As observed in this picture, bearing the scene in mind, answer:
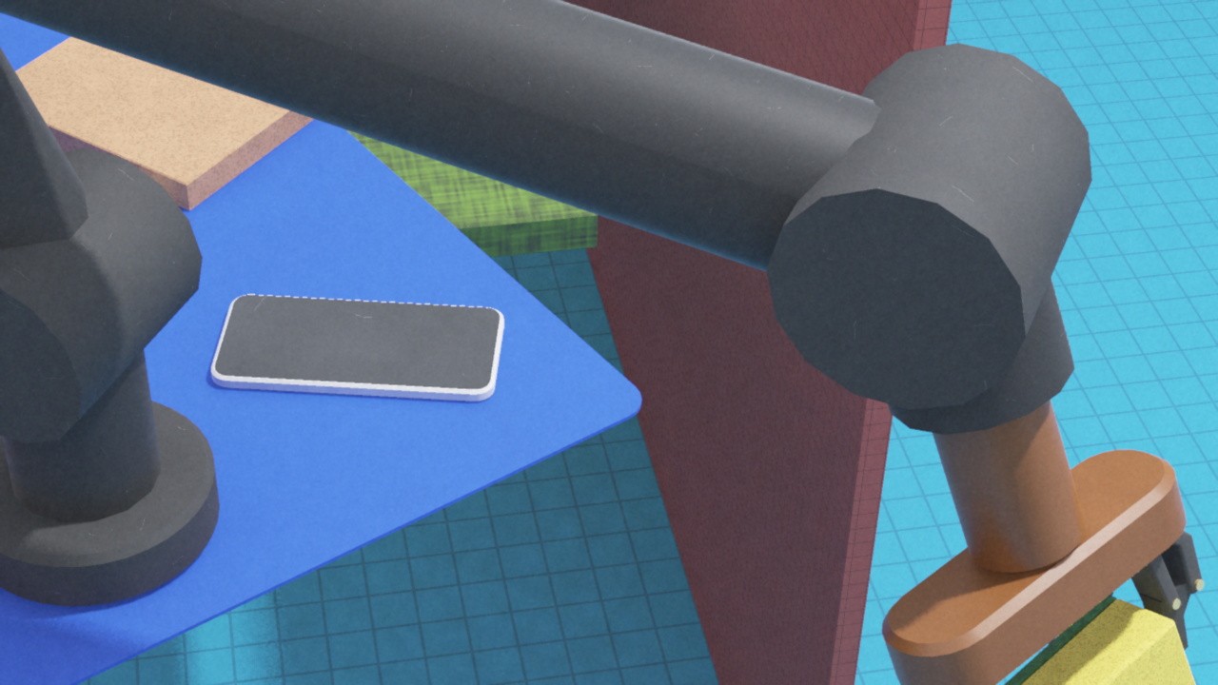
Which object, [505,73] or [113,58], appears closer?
[505,73]

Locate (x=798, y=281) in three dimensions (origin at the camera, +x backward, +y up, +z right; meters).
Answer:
(-0.784, 0.022, 0.069)

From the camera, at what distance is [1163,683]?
907mm

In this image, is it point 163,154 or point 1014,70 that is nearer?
point 1014,70

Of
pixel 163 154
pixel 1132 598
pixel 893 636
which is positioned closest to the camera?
pixel 893 636

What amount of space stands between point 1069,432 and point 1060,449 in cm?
152.7

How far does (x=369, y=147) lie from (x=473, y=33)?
22.33 inches

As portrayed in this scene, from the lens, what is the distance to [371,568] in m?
2.156

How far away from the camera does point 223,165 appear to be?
1.320m

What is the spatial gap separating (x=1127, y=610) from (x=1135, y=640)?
0.068 feet

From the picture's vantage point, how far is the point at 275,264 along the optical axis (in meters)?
1.271

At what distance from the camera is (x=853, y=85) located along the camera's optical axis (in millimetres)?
1408

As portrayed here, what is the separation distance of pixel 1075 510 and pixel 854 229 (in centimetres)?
17.1

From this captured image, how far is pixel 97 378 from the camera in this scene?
97.3 cm

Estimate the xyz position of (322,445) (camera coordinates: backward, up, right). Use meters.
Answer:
(-1.152, -0.055, -0.152)

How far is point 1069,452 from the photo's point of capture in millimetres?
2311

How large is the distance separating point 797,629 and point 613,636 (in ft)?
1.338

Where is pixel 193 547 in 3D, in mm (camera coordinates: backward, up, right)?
(-1075, -101, -205)

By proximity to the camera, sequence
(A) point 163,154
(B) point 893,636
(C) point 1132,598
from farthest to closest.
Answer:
(C) point 1132,598 → (A) point 163,154 → (B) point 893,636

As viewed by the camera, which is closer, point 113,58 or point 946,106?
point 946,106

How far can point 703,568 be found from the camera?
2067 mm

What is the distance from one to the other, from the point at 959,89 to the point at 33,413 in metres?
0.450

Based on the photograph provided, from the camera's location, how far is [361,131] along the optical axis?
850 millimetres
